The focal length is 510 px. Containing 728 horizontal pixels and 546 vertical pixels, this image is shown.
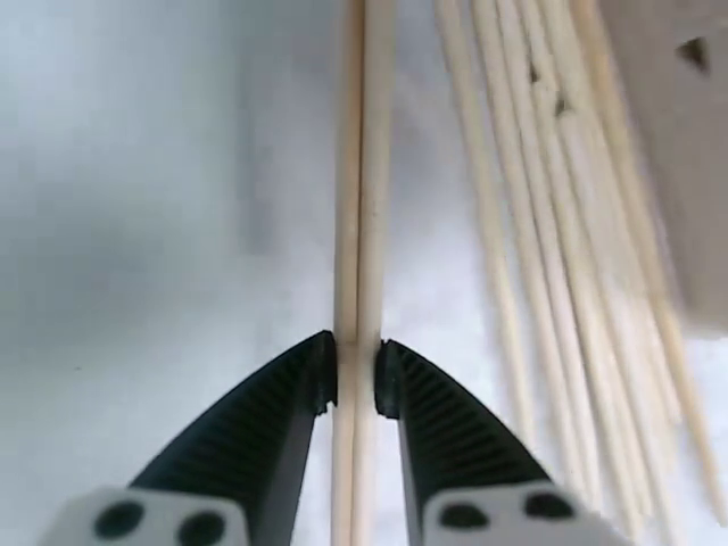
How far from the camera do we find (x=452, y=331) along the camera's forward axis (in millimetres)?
152

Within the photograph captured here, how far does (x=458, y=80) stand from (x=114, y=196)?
0.098 meters

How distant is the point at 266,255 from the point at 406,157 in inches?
1.87

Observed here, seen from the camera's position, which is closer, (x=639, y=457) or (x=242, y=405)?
(x=242, y=405)

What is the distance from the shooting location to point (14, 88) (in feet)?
0.426

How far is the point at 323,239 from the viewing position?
144 millimetres

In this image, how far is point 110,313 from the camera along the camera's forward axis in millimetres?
141

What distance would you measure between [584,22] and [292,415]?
126mm

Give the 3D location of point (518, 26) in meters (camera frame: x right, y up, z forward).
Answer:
(0.038, 0.066, 0.137)

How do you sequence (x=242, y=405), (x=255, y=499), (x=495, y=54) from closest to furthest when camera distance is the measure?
(x=255, y=499)
(x=242, y=405)
(x=495, y=54)

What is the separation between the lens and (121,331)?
0.142 m

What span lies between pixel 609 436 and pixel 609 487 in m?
0.018

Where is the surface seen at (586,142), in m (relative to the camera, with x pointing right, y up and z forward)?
(0.060, 0.037, 0.146)

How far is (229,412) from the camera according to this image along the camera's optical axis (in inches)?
3.97

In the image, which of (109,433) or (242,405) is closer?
(242,405)

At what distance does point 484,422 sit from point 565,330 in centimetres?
6.7

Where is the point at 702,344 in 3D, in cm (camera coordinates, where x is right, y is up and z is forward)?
(10.2, -2.2, 16.1)

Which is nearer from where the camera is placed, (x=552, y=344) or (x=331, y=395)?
(x=331, y=395)

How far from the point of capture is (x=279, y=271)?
144 mm

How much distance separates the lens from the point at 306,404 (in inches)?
4.33

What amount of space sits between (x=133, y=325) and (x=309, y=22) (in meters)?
0.094

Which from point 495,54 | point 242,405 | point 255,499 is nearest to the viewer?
point 255,499

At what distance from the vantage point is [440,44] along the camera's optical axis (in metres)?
0.138
